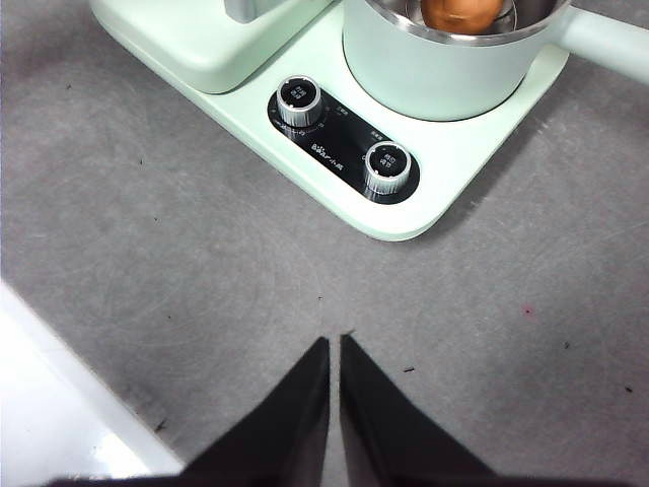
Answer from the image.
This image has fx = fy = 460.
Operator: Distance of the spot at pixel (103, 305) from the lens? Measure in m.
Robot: The spot at pixel (103, 305) is at a depth of 0.362 m.
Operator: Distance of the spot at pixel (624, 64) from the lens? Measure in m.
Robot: The spot at pixel (624, 64) is at a depth of 0.312 m.
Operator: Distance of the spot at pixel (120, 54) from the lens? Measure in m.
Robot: The spot at pixel (120, 54) is at a depth of 0.446 m.
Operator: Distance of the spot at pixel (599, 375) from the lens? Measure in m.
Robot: The spot at pixel (599, 375) is at a depth of 0.345 m.
